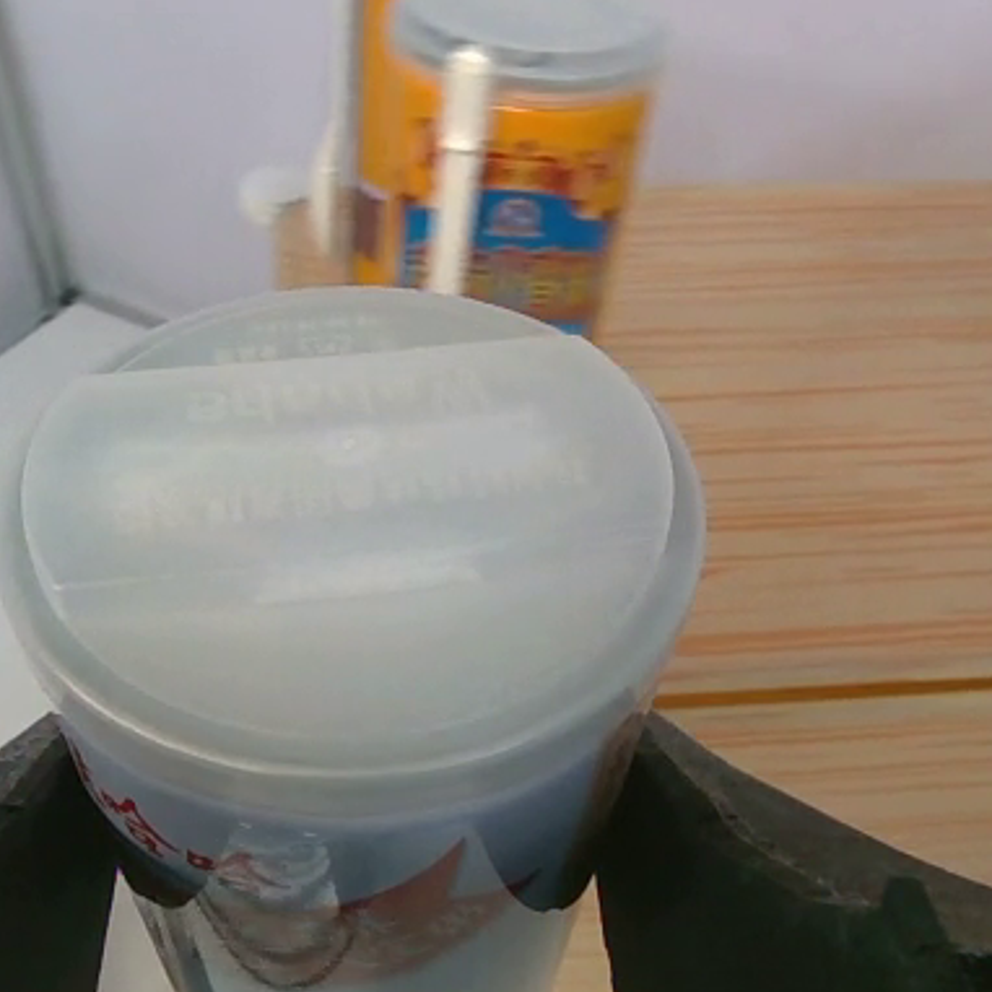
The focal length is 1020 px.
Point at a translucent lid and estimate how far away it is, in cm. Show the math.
Pixel: (557, 35)
Endpoints: (392, 8), (664, 50)
Size in pixels = sqrt((664 - 392)^2 + (50 - 8)^2) = 275 px
Physical size: about 6.3 cm
Depth = focal length * physical size / size in pixels = 1020 * 6.3 / 275 = 23.4 cm
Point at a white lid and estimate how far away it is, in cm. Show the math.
Pixel: (320, 580)
Endpoints: (6, 550), (697, 550)
Size in pixels = 697 - 6 = 691 px
Physical size: about 6.0 cm
Depth = focal length * physical size / size in pixels = 1020 * 6.0 / 691 = 8.9 cm
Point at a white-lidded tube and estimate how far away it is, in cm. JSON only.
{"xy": [471, 74], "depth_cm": 21.6}
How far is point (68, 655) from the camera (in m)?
0.082
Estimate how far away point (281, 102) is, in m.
0.731
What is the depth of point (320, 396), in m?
0.099
